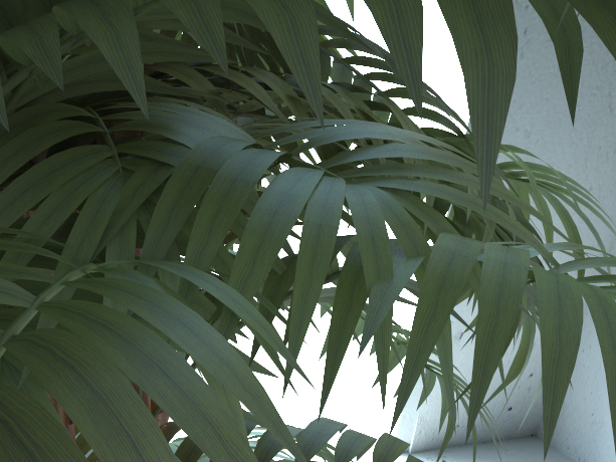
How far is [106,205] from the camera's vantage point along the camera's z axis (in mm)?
302

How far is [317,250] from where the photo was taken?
0.28m

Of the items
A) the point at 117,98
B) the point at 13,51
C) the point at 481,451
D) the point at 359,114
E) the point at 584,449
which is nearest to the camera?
the point at 13,51

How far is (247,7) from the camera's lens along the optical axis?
0.32 meters

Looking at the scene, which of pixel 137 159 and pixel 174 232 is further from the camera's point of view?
pixel 137 159

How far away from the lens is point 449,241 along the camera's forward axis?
29 cm

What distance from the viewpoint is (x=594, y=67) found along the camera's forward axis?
177cm

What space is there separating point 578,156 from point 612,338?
5.75ft

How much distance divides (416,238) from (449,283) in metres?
0.03

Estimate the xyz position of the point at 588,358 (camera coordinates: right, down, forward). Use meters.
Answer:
(0.72, 0.33, 2.26)

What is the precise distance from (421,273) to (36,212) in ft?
0.42

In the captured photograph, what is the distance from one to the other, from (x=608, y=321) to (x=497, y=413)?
2.33 m

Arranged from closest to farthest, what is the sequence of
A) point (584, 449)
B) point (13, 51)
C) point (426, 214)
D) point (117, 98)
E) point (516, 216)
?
point (13, 51) < point (426, 214) < point (117, 98) < point (516, 216) < point (584, 449)

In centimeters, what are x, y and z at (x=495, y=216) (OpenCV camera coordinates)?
(7, -1, 32)

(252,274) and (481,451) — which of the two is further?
(481,451)

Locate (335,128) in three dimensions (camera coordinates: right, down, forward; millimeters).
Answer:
(11, -43, 372)

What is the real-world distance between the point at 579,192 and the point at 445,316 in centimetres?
40

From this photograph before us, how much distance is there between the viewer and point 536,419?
8.36ft

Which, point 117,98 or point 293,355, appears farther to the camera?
point 117,98

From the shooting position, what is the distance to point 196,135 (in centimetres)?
34

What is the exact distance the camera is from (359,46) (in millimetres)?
543

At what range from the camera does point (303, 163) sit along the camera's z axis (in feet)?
1.12

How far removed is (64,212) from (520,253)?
15 centimetres
